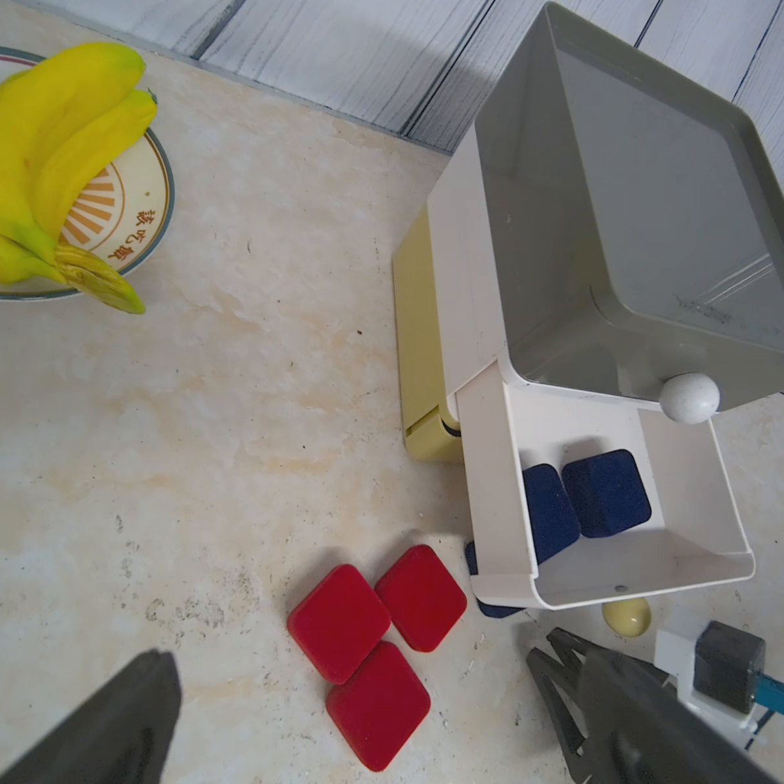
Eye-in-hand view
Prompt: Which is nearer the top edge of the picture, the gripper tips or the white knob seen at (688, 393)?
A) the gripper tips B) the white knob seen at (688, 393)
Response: B

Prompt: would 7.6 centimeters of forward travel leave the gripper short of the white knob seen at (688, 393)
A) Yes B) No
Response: A

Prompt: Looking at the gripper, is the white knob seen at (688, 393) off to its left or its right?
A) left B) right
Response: B

